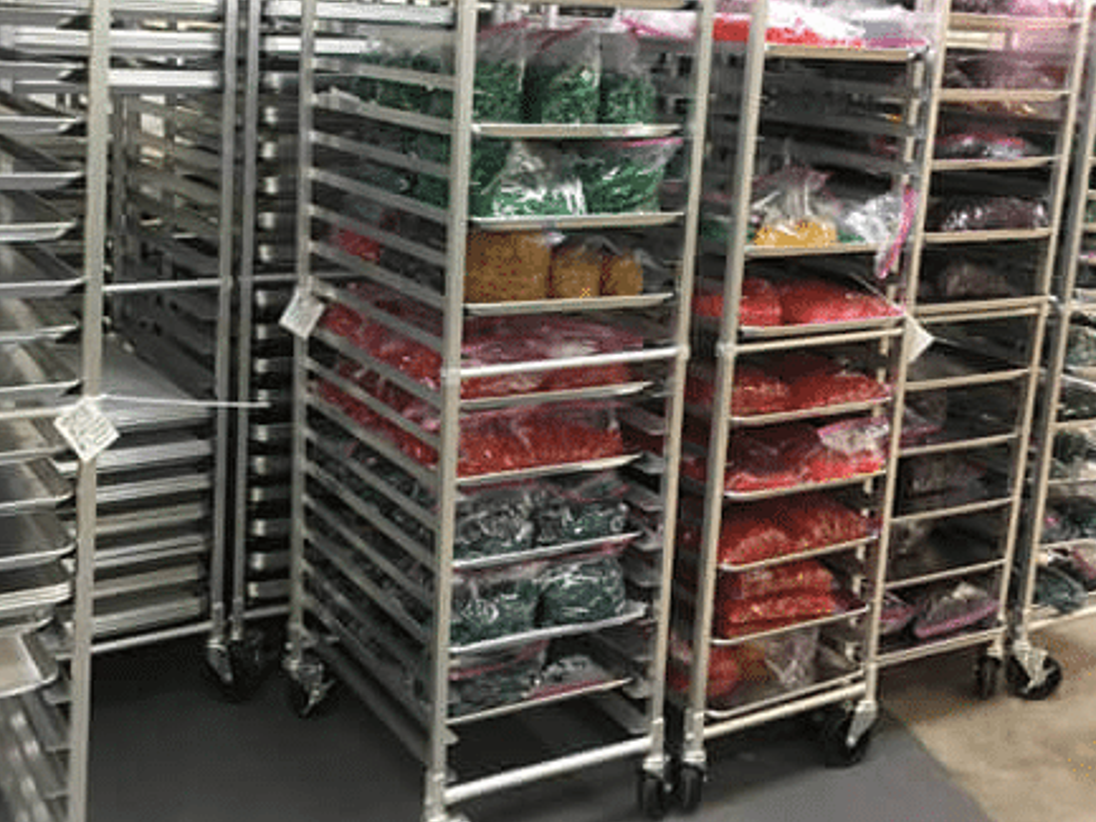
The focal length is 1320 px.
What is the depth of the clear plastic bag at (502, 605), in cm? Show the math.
Opposite edges: (452, 605), (538, 605)
Physical span: about 17.0 cm
Apparent span = 538 - 452 = 86 px
Distance from the camera = focal length * physical span / apparent span = 1320 * 17.0 / 86 = 260.9 cm
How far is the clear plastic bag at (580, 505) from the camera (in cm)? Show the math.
Opposite edges: (531, 518), (628, 504)
Physical span: about 19.6 cm
Apparent span = sqrt((628 - 531)^2 + (518 - 504)^2) = 98 px
Distance from the camera = focal length * physical span / apparent span = 1320 * 19.6 / 98 = 264.0 cm
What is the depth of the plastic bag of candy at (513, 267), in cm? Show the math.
Opposite edges: (465, 266), (550, 266)
Physical span: about 15.7 cm
Apparent span = 550 - 465 = 85 px
Distance from the camera = focal length * physical span / apparent span = 1320 * 15.7 / 85 = 243.8 cm
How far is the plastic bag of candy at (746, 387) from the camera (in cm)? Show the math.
Opposite edges: (685, 392), (790, 393)
Physical span: about 21.5 cm
Apparent span = sqrt((790 - 685)^2 + (393 - 392)^2) = 105 px
Distance from the camera = focal length * physical span / apparent span = 1320 * 21.5 / 105 = 270.3 cm
